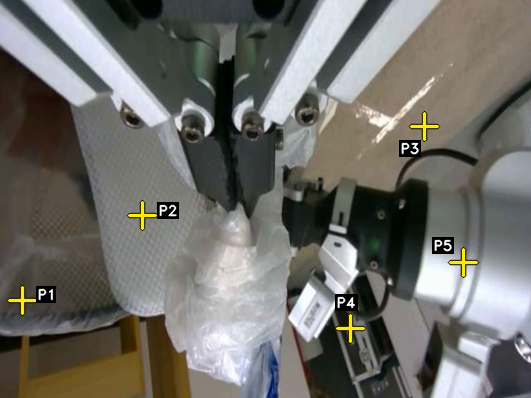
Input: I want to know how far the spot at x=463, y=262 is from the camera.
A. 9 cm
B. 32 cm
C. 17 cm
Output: C
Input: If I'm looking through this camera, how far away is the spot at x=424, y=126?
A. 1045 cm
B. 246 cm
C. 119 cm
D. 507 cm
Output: C
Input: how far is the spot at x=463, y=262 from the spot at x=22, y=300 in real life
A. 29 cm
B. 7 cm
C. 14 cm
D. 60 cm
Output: A
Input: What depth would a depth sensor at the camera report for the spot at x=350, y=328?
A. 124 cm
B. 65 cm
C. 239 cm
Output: C
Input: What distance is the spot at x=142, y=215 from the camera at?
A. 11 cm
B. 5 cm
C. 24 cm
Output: C
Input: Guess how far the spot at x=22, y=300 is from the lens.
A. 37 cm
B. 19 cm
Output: B
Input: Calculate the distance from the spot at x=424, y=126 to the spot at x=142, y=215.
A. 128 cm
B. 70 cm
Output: A
